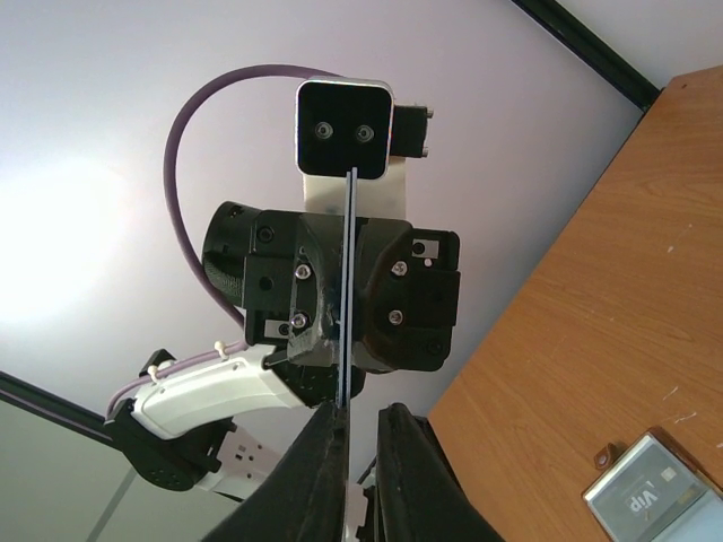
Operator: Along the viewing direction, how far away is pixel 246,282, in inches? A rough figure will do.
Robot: 8
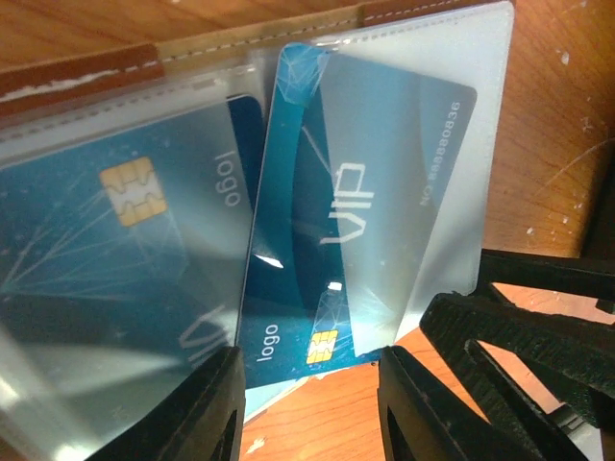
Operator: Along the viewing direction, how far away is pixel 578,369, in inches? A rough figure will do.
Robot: 4
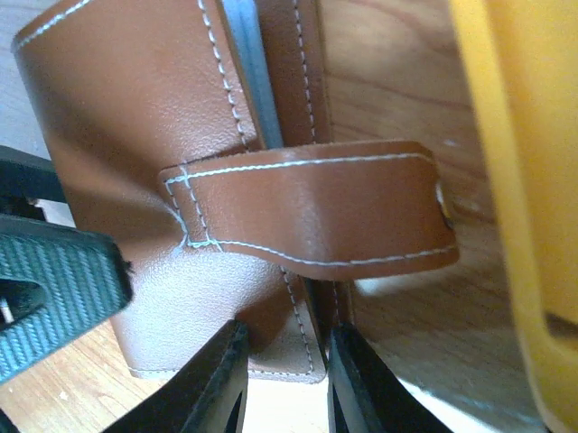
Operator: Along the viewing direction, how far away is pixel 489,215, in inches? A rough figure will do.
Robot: 3
